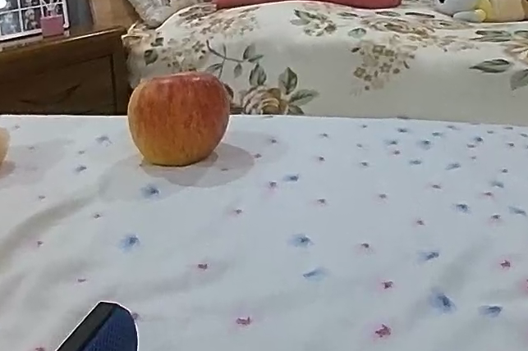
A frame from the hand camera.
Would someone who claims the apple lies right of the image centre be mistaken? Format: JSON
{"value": "yes"}
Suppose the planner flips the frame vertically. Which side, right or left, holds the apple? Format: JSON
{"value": "left"}
